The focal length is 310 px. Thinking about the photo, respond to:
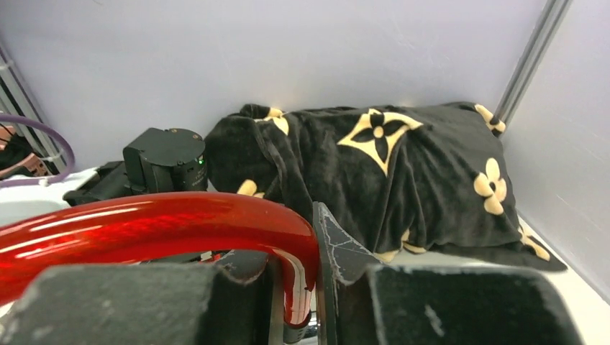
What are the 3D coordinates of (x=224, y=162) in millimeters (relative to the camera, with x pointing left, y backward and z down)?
(149, -590, -21)

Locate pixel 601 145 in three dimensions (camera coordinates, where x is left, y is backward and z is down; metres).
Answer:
(-0.569, -0.590, -0.054)

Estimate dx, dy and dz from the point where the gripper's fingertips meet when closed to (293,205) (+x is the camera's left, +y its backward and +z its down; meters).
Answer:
(0.014, -0.351, 0.034)

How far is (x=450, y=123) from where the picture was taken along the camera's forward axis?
59.5 cm

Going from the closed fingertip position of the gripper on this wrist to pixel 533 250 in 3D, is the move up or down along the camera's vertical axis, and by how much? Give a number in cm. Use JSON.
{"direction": "down", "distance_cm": 14.5}

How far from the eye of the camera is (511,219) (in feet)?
1.968

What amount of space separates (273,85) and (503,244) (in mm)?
565

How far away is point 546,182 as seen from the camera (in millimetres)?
703

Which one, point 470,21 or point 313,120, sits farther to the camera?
point 470,21

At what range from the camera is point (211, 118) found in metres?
0.652

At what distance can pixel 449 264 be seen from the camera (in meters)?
0.636

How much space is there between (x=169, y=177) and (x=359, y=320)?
0.827 ft

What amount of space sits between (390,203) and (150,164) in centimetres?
39.8

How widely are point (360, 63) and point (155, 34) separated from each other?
0.387 metres

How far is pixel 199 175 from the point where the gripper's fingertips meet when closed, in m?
0.161

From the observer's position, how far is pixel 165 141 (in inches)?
11.00

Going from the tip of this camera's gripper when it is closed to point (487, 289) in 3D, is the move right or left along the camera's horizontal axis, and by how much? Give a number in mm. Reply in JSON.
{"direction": "right", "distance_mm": 21}

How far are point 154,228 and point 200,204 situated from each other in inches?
0.44

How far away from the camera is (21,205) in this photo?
0.359m

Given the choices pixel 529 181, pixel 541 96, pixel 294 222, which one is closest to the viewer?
pixel 294 222

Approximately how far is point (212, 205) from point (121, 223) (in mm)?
20

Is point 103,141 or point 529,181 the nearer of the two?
point 103,141

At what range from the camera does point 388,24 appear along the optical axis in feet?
1.975

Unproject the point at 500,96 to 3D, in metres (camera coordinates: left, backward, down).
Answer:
(-0.486, -0.762, -0.190)

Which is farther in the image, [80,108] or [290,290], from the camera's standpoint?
[80,108]

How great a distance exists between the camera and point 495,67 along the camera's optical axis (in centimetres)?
70.9

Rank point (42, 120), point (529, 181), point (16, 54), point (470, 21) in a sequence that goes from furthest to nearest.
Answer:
point (529, 181) > point (470, 21) > point (42, 120) > point (16, 54)
